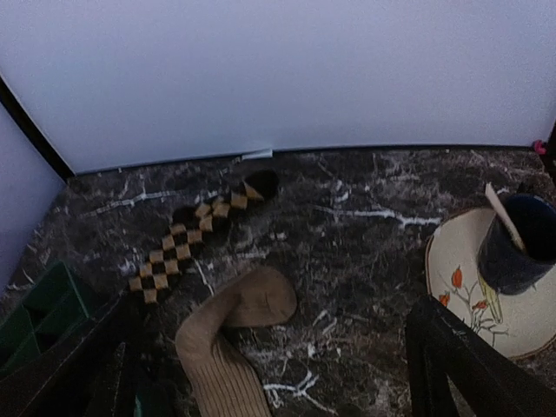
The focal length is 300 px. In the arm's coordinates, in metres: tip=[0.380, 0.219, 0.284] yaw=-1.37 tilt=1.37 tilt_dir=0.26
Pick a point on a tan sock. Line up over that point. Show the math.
Tan sock: at (259, 299)
Spot straight below the gripper: (336, 403)
Gap right in the image: about -0.076 m
Gap up in the image: about 0.121 m
Image right, in the arm's axes = (cos(yaw), sin(yaw)) = (cos(-1.37), sin(-1.37)) = (0.199, -0.980)
Image up, in the arm's axes = (-sin(yaw), cos(yaw)) = (0.980, 0.199)
Move = gap right * image right + gap up * image up = -0.076 * (0.199, -0.980) + 0.121 * (0.980, 0.199) = (0.103, 0.099) m
New position = tip + move = (0.380, 0.219) + (0.103, 0.099) = (0.483, 0.318) m
Length of the move = sqrt(0.103^2 + 0.099^2) = 0.143 m
Lined up before the move (within 0.02 m)? 0.143 >= 0.02, so no
